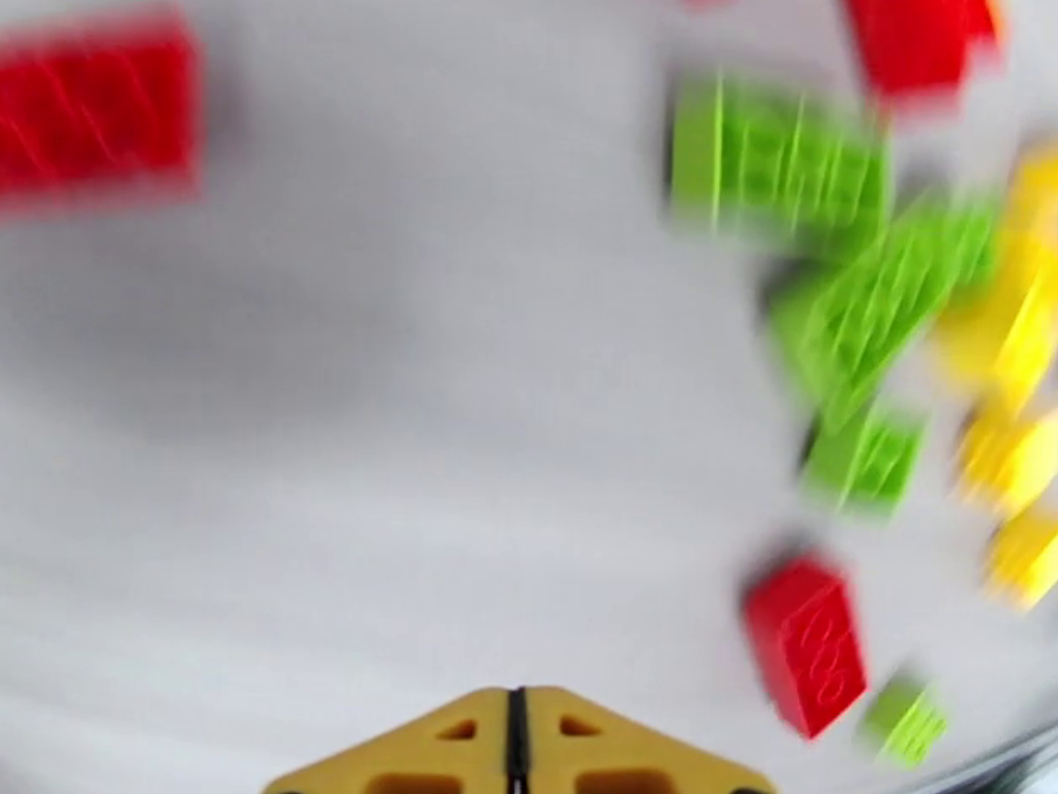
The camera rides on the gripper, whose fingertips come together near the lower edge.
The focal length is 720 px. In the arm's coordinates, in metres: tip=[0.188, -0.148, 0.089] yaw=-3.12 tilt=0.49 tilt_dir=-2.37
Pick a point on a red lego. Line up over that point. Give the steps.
Red lego: pixel (799, 613)
Spot straight below the gripper: (373, 545)
Error right in the image ≈ 0.124 m
Error up in the image ≈ -0.037 m
Image right, in the arm's axes = (cos(yaw), sin(yaw)) = (cos(-3.12), sin(-3.12)) = (-1.000, -0.022)
Image up, in the arm's axes = (-sin(yaw), cos(yaw)) = (0.022, -1.000)
Move = error right · image right + error up · image up = 0.124 · (-1.000, -0.022) + (-0.037) · (0.022, -1.000) = (-0.125, 0.034) m
Goal = tip + move = (0.188, -0.148) + (-0.125, 0.034) = (0.063, -0.114) m
Length of the move = √((-0.125)² + 0.034²) = 0.130 m
Lined up to begin with (within 0.02 m)? 0.130 ≥ 0.02, so no
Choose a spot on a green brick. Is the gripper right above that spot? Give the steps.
Green brick: pixel (903, 722)
Spot straight below the gripper: (373, 545)
Error right in the image ≈ 0.218 m
Error up in the image ≈ -0.121 m
Image right, in the arm's axes = (cos(yaw), sin(yaw)) = (cos(-3.12), sin(-3.12)) = (-1.000, -0.022)
Image up, in the arm's axes = (-sin(yaw), cos(yaw)) = (0.022, -1.000)
Move = error right · image right + error up · image up = 0.218 · (-1.000, -0.022) + (-0.121) · (0.022, -1.000) = (-0.221, 0.116) m
Goal = tip + move = (0.188, -0.148) + (-0.221, 0.116) = (-0.033, -0.032) m
Length of the move = √((-0.221)² + 0.116²) = 0.250 m
Lined up (within 0.02 m)? 0.250 ≥ 0.02, so no
